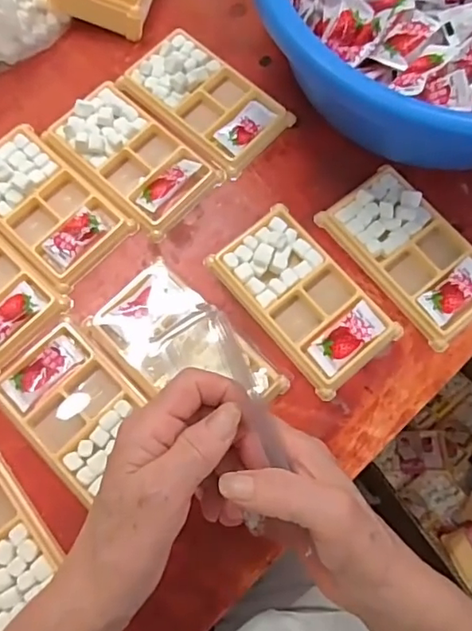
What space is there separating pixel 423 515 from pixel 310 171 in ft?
2.111

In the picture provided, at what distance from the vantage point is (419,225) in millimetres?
430

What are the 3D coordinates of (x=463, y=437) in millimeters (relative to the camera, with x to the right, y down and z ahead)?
(370, 198, 915)

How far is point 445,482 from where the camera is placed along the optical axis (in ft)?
2.904

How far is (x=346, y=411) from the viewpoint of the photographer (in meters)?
0.402

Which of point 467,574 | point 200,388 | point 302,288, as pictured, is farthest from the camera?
point 467,574

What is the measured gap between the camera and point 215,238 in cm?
43.7

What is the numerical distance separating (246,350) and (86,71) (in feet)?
0.944

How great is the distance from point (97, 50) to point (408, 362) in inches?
14.82

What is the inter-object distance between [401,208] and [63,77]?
1.024ft

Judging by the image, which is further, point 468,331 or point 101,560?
point 468,331

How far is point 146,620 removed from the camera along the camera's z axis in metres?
0.362

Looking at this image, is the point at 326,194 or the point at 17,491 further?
the point at 326,194

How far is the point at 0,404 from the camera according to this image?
1.276ft

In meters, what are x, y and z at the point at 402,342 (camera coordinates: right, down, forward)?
(0.124, 0.020, 0.416)

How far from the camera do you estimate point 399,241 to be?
42.9cm

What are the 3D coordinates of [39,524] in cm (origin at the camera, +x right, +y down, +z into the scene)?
(-13.0, 13.8, 36.7)

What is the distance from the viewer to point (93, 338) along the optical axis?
1.332 feet

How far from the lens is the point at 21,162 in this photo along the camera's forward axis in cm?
44.0

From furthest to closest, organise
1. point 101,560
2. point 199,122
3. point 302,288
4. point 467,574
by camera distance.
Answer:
point 467,574
point 199,122
point 302,288
point 101,560

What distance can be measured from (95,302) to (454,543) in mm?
725

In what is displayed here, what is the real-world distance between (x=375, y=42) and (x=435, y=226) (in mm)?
146

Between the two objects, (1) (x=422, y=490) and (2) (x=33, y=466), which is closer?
(2) (x=33, y=466)
